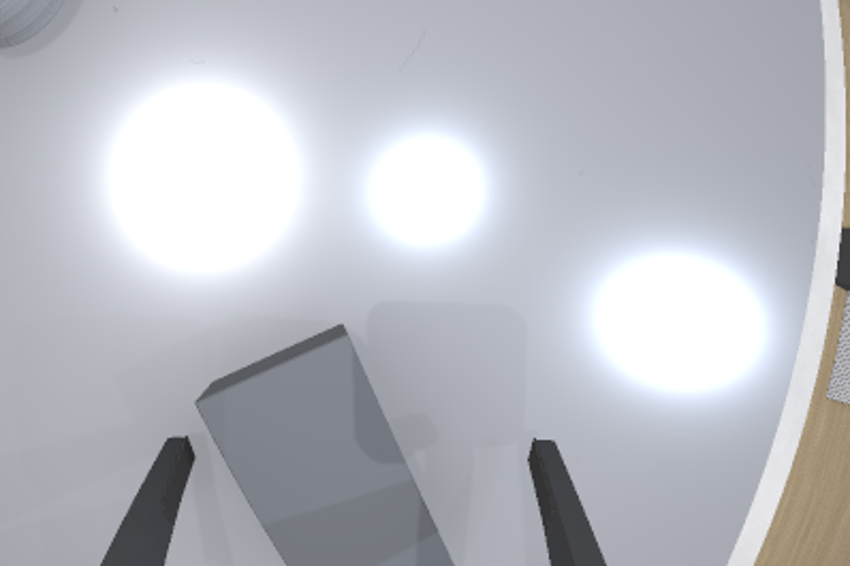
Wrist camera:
* **fingertips → the block at column 327, row 477:** 1.2 cm
* **fingertip distance (the spot at column 381, row 41):** 11.9 cm
* **the spot at column 421, row 227 lateral position vs fingertips:** right 1.8 cm
* **the spot at column 421, row 227 offset from the gripper tips along pointing direction:** 4.5 cm
